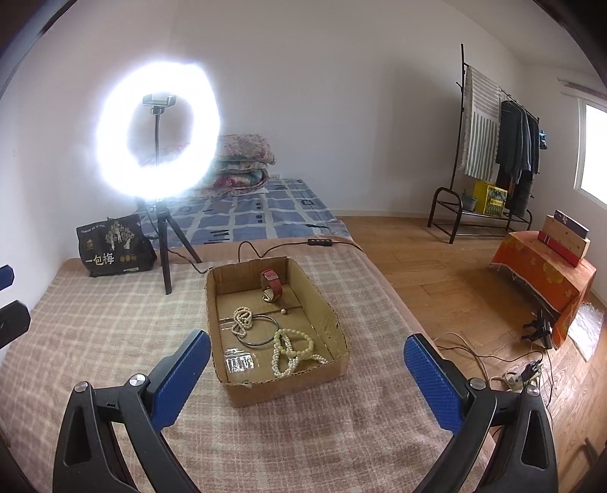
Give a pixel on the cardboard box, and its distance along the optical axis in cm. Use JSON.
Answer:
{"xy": [282, 390], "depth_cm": 25.5}

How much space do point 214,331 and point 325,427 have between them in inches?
8.08

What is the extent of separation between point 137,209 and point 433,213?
2131 mm

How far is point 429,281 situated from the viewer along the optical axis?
1.095 m

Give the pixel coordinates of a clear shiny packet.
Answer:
(238, 361)

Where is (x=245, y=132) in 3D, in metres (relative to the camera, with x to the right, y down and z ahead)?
(-0.408, -0.895, 1.379)

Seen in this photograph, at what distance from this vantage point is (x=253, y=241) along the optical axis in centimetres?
65.7

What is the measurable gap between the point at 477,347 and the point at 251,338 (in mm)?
871

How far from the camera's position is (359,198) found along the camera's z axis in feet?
5.894

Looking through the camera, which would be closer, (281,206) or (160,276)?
(160,276)

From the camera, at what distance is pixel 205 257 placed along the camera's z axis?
57.0cm

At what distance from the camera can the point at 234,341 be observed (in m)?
0.343

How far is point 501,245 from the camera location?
44.01 inches

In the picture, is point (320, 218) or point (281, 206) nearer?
point (320, 218)

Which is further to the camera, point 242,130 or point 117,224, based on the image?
point 242,130

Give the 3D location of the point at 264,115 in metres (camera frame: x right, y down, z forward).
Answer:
(-0.281, -1.006, 1.344)

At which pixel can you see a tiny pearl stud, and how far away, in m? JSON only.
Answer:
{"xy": [282, 311], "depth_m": 0.405}

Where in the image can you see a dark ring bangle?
[259,331]

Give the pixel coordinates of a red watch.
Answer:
(271,288)

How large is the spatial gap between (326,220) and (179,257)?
1.788 feet

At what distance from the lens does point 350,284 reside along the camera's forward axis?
19.30 inches

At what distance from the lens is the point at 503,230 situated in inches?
79.09
